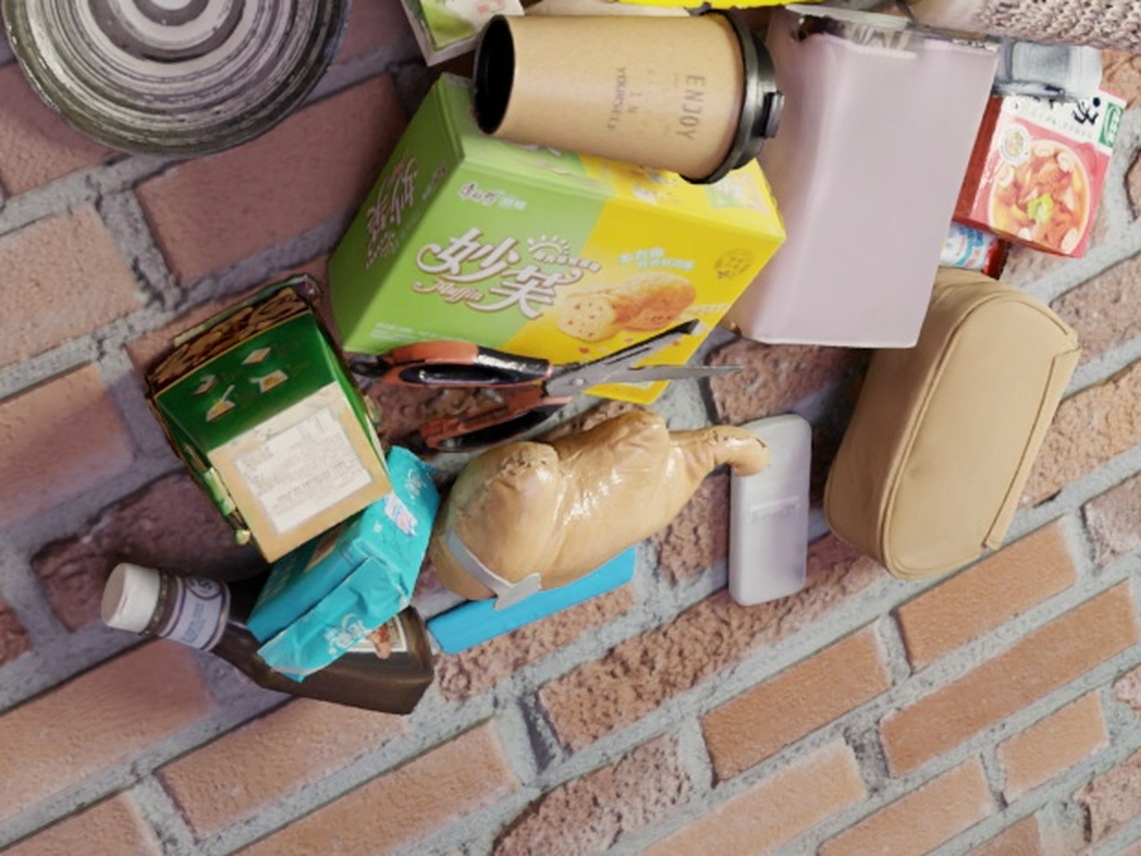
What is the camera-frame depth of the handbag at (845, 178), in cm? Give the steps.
Edge pixels: (882, 27), (834, 347)
True size across the line of sight: about 19.6 cm
Apparent size = sqrt((882 - 834)^2 + (347 - 27)^2) = 324 px
Focal length: about 1690 px
Depth = focal length * true size / apparent size = 1690 * 19.6 / 324 = 102.2 cm
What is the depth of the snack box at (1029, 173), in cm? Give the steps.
Edge pixels: (1100, 90), (1050, 254)
True size across the line of sight: about 11.2 cm
Apparent size = sqrt((1100 - 1050)^2 + (254 - 90)^2) = 171 px
Depth = focal length * true size / apparent size = 1690 * 11.2 / 171 = 110.7 cm
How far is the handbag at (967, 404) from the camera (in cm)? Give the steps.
Edge pixels: (1005, 284), (887, 571)
True size across the line of sight: about 20.8 cm
Apparent size = sqrt((1005 - 887)^2 + (571 - 284)^2) = 310 px
Depth = focal length * true size / apparent size = 1690 * 20.8 / 310 = 113.4 cm
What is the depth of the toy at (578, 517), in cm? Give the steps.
Edge pixels: (428, 556), (766, 444)
True size across the line of sight: about 21.8 cm
Apparent size = sqrt((766 - 428)^2 + (556 - 444)^2) = 356 px
Depth = focal length * true size / apparent size = 1690 * 21.8 / 356 = 103.5 cm
